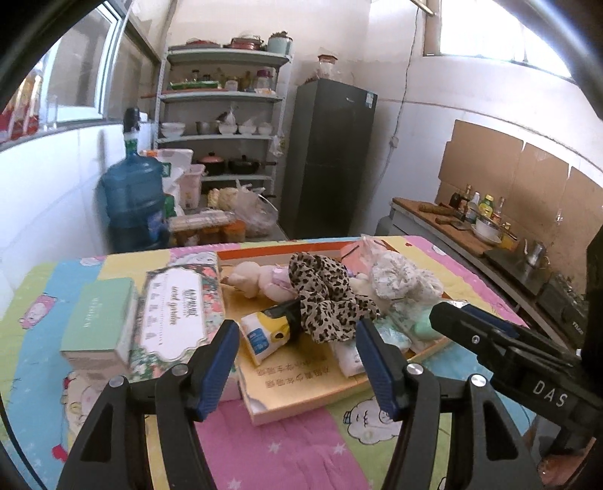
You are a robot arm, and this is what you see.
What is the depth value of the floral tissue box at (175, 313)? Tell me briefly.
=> 6.7 inches, roughly.
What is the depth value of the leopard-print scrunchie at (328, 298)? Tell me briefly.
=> 8.9 inches, roughly.
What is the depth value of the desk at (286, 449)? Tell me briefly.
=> 5.5 inches, roughly.
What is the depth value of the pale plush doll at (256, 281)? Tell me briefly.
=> 10.3 inches, roughly.
